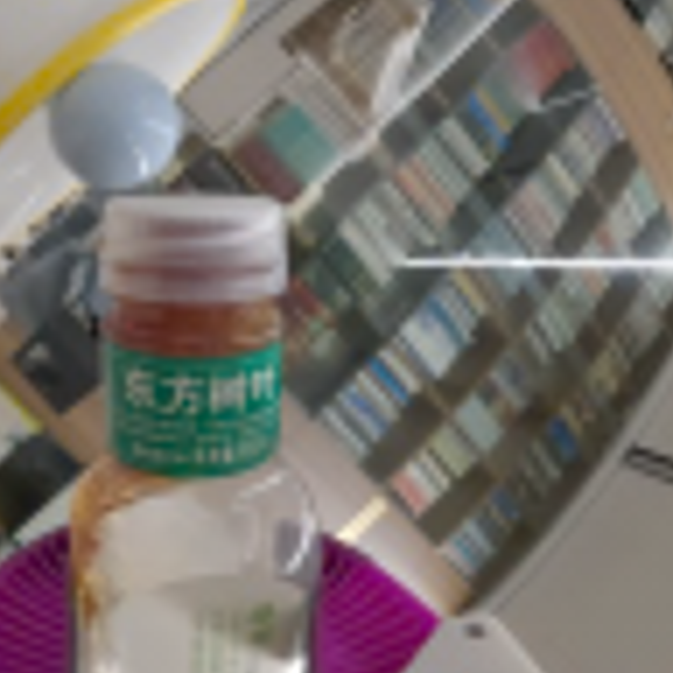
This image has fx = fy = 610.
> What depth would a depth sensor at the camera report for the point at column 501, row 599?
about 2.98 m
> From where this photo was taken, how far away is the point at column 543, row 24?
about 2.77 m
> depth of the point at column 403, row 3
about 0.82 m
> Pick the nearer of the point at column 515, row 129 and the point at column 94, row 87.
the point at column 94, row 87
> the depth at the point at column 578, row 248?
about 2.94 m
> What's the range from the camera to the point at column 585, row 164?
about 2.92 m
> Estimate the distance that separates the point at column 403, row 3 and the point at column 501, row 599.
about 2.97 m
